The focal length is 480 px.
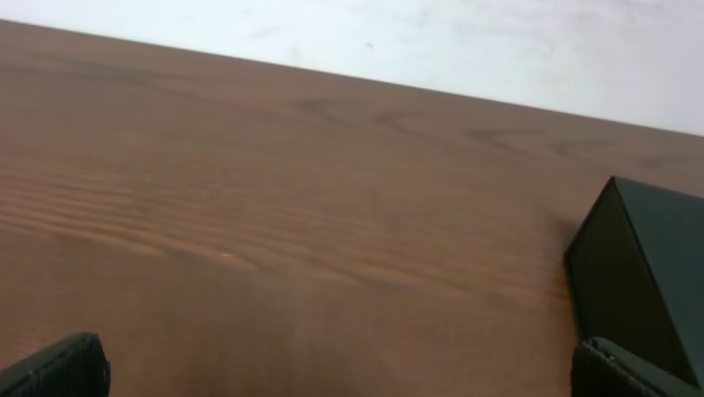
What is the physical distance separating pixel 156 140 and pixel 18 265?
0.168 m

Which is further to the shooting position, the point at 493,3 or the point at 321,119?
the point at 493,3

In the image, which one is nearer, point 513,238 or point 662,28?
point 513,238

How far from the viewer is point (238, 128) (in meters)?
0.467

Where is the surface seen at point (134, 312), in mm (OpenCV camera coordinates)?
(-130, 68, 281)

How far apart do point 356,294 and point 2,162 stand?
29.9cm

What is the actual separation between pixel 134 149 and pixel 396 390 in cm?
29.9

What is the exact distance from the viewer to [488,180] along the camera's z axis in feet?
1.524

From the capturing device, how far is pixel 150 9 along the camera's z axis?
1.855 ft

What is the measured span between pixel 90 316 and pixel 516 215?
340 mm

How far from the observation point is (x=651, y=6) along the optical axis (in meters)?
0.545

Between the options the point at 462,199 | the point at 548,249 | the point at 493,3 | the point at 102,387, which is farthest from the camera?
the point at 493,3

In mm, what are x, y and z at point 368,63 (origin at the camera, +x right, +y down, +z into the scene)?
(20, -168, 595)

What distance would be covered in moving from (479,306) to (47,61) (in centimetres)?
51.4

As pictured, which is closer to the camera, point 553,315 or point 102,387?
point 102,387

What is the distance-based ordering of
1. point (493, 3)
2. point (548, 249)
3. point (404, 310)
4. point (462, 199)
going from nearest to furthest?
point (404, 310), point (548, 249), point (462, 199), point (493, 3)

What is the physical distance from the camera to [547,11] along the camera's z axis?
55.2 centimetres

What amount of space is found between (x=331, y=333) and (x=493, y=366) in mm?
101

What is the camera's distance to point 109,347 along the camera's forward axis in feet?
0.855

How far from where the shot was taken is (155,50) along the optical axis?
0.580m

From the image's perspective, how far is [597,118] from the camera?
628 millimetres

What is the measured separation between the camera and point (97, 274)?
0.982 feet

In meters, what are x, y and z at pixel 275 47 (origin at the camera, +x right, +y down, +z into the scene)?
(-0.095, -0.187, 0.588)
